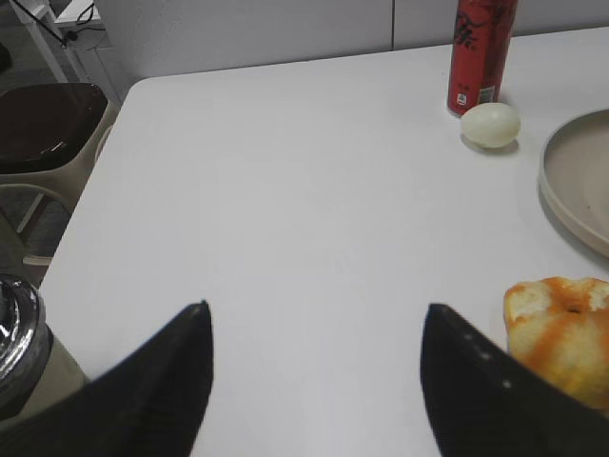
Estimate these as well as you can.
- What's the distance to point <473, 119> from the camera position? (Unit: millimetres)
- 469 mm
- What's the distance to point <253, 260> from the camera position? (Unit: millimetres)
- 426 mm
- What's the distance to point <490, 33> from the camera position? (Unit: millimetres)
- 450 mm
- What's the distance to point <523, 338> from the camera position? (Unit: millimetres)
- 303 mm
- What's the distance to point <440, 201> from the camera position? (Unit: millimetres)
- 444 mm
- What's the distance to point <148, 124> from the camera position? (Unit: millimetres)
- 604 mm
